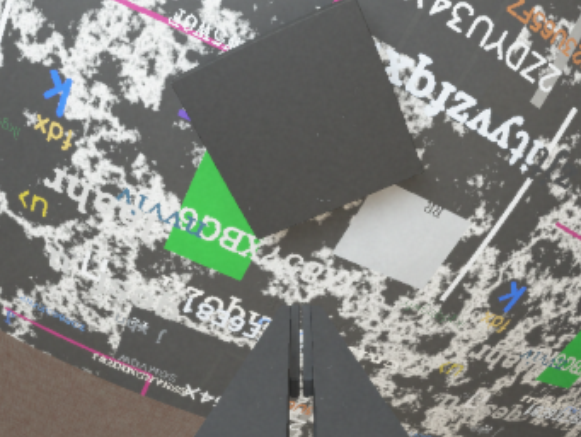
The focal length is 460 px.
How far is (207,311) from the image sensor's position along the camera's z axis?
37.4 cm

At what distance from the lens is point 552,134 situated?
299 mm

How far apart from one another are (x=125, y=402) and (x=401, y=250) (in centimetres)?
147.6

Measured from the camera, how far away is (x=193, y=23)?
0.27 metres

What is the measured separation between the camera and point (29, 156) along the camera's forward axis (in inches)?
12.15

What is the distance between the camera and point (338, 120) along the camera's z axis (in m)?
0.27

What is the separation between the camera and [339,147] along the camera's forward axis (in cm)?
27.6

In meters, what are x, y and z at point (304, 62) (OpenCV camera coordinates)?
(0.007, -0.088, 0.251)

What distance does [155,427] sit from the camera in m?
1.56

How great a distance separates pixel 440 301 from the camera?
1.216 feet

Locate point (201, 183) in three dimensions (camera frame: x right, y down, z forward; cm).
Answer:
(-6.2, -2.4, 31.9)

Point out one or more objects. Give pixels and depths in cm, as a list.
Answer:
- box (300,118): 26.7 cm
